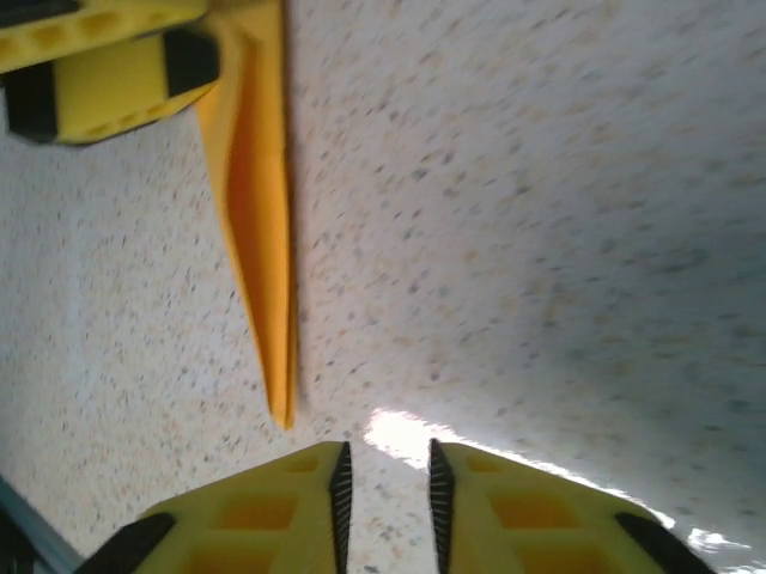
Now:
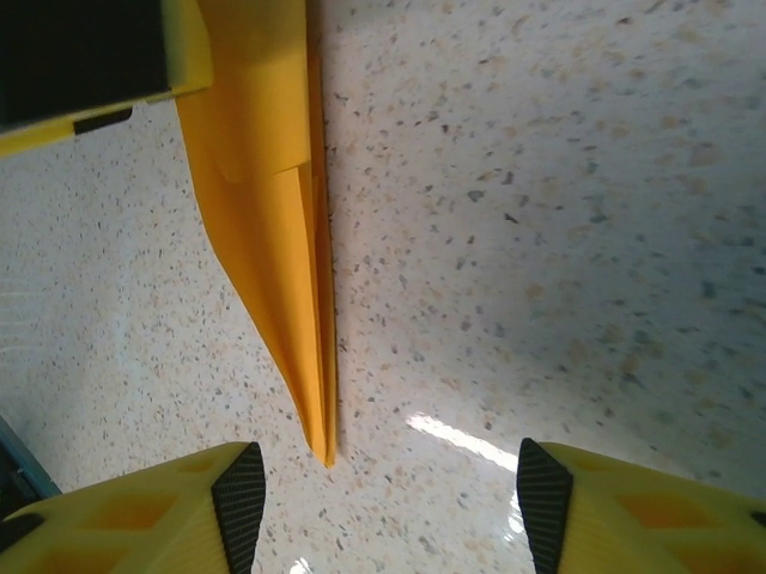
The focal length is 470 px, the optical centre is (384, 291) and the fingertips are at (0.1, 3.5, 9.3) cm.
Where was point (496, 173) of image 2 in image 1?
[437, 155]
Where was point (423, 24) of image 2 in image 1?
[373, 24]
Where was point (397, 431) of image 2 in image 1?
[355, 390]
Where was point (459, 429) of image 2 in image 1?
[408, 383]
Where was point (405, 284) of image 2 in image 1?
[359, 255]
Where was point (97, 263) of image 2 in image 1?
[56, 255]
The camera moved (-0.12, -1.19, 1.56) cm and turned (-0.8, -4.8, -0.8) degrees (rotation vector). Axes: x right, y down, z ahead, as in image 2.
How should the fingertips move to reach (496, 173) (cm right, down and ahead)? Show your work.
Match in image 1: (437, 155)
Lens distortion: small
With the camera's turn undone = (437, 155) rotated by (0.8, 4.8, 0.8) degrees = (480, 147)
Disparity in y = 147 − 173 = -26 px
Pixels from centre = 147 − 291 = -144 px
Depth = (focal length × move down − pixels from centre × move ahead) ÷ disparity = (470 × (-1.19) − (-144) × 1.56) ÷ (-26) = (-559.3 − (-224.64)) ÷ (-26) = -334.66 ÷ (-26) = 12.9 cm
Right of the camera = (x − centre x) × depth ÷ focal length = (496 − 384) × 12.9 ÷ 470 = 3.1 cm
Down from the camera = (y − centre y) × depth ÷ focal length = (173 − 291) × 12.9 ÷ 470 = -3.2 cm
Offset = (right, down, depth) − fingertips = (3.1, -3.2, 12.9) − (0.1, 3.5, 9.3) = (3.0, -6.7, 3.6) cm
Between the fingers? no
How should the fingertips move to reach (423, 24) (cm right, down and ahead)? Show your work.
Match in image 1: (373, 24)
Lens distortion: small
With the camera's turn undone = (373, 24) rotated by (0.8, 4.8, 0.8) degrees = (416, 15)
Disparity in y = 15 − 24 = -9 px, too small to triangulate
Depth by eye ≈ 13.2 cm
Right of the camera = (x − centre x) × depth ÷ focal length = (423 − 384) × 13.2 ÷ 470 = 1.1 cm
Down from the camera = (y − centre y) × depth ÷ focal length = (24 − 291) × 13.2 ÷ 470 = -7.5 cm
Offset = (right, down, depth) − fingertips = (1.1, -7.5, 13.2) − (0.1, 3.5, 9.3) = (1.0, -11.0, 3.9) cm
Between the fingers? no
